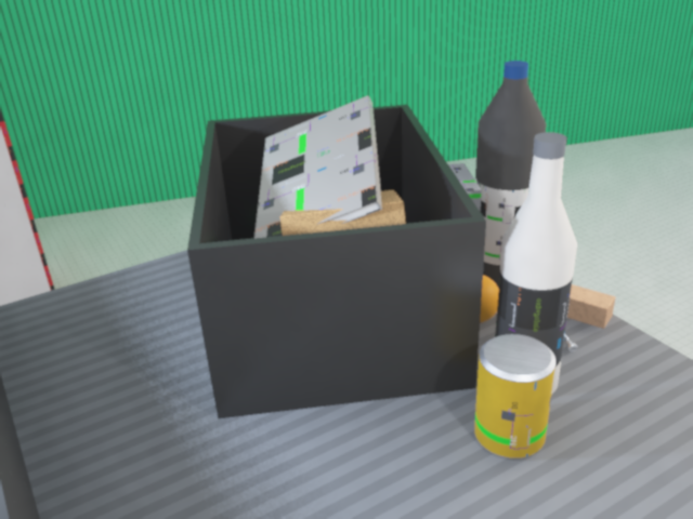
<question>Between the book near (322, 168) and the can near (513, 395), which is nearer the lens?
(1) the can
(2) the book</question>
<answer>1</answer>
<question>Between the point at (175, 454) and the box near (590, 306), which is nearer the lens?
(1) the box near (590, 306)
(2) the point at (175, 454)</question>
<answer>2</answer>
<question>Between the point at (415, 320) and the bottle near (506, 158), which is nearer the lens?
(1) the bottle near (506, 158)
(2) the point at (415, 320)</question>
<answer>2</answer>
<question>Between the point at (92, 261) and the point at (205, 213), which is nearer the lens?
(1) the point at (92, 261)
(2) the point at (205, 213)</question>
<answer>2</answer>
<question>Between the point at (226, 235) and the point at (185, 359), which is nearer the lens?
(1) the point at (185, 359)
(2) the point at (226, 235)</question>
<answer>1</answer>
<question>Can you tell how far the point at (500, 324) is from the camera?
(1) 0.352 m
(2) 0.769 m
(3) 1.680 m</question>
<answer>2</answer>
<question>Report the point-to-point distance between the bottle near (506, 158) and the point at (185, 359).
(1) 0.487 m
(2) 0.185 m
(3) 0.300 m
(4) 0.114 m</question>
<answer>1</answer>
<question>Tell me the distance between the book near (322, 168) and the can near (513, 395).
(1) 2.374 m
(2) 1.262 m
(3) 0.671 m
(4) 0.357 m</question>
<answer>4</answer>
